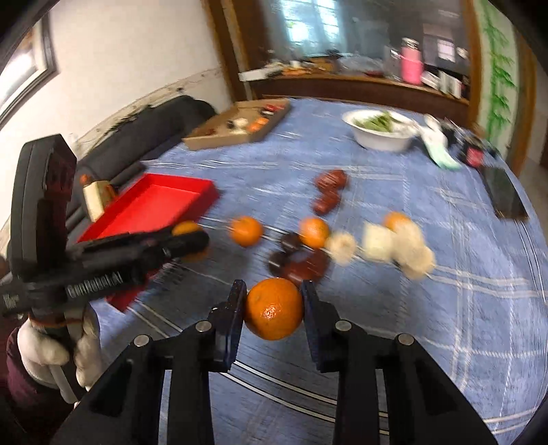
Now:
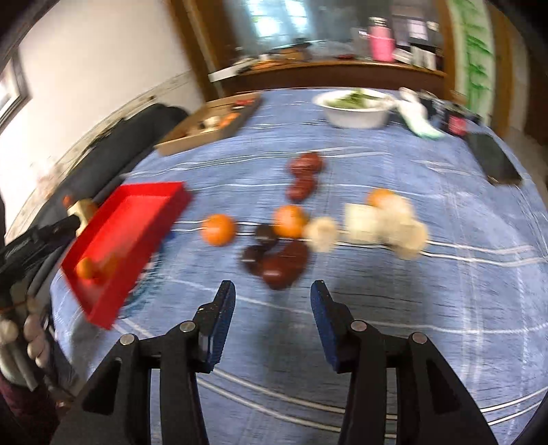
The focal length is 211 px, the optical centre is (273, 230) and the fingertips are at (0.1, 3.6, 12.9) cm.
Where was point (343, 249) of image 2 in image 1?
[358, 262]
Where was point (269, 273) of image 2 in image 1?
[291, 277]
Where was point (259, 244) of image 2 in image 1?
[283, 250]
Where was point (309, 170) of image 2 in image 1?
[334, 187]
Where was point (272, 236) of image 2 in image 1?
[296, 245]
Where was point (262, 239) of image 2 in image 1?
[286, 246]
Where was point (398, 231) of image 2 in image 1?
[408, 253]
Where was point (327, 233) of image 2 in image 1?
[346, 248]
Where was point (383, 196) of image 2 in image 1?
[398, 220]
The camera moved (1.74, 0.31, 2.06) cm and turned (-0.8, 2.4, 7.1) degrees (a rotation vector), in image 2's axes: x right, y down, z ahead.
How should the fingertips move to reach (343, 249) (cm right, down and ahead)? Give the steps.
In image 1: (358, 262)
Lens distortion: small
Corrected for the turn = (358, 262) rotated by (0.8, -2.4, -7.1) degrees = (351, 249)
Parallax in x = 351 - 343 = 8 px, too small to triangulate
Depth ~ 18.3 cm
Right of the camera ~ 6.3 cm
Down from the camera ~ 1.7 cm
From the fingertips = (right, down, depth) - fingertips = (6.3, 1.7, 18.3) - (0.1, 3.6, 12.9) = (6.2, -1.9, 5.4) cm
Between the fingers? no
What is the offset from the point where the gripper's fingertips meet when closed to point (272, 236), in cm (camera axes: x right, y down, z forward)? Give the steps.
In image 1: (296, 245)
Lens distortion: small
Corrected for the turn = (296, 245) rotated by (0.8, -2.4, -7.1) degrees = (289, 240)
Parallax in x = 289 - 272 = 17 px
Pixels from centre = 289 - 273 = 16 px
Depth = (focal length * move right - pixels from centre * move ahead) / parallax = (211 * 1.74 - 16 * 2.06) / 17 = (367.14 - 32.96) / 17 = 334.18 / 17 = 19.7 cm
Right of the camera = (x - centre x) * depth / focal length = (272 - 273) * 19.7 / 211 = -0.1 cm
Down from the camera = (y - centre y) * depth / focal length = (236 - 230) * 19.7 / 211 = 0.6 cm
From the fingertips = (right, down, depth) - fingertips = (-0.1, 0.6, 19.7) - (0.1, 3.6, 12.9) = (-0.2, -3.0, 6.8) cm
Between the fingers? no
